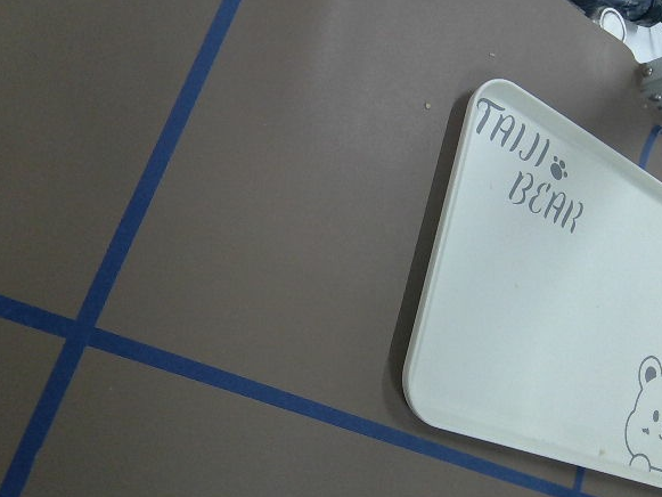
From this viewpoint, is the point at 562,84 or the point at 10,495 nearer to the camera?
the point at 10,495

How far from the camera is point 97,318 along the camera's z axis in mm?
278

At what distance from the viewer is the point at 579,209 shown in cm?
45.7

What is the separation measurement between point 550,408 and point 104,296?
345 mm

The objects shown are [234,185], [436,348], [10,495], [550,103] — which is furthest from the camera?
[550,103]

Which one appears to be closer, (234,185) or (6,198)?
(6,198)

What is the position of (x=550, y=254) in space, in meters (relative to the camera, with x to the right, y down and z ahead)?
(0.180, 0.005, 0.437)

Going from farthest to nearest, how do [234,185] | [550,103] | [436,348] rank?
1. [550,103]
2. [436,348]
3. [234,185]

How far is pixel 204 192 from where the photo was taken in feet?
1.015

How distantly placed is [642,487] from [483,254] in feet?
0.891

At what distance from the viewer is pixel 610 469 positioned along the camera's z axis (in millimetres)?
448

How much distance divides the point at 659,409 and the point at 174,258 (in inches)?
17.92

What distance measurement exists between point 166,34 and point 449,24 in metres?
0.215

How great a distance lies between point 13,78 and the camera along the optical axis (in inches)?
10.56

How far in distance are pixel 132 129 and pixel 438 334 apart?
0.241 meters

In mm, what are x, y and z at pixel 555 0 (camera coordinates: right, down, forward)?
(194, -215, 464)

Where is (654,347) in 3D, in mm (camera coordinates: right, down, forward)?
(298, 91, 490)

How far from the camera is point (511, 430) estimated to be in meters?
0.402

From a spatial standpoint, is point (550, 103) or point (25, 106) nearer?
point (25, 106)

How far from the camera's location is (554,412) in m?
0.425

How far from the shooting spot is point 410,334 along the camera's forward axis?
0.369 metres

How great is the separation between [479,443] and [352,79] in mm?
277

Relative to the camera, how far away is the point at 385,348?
0.359 m
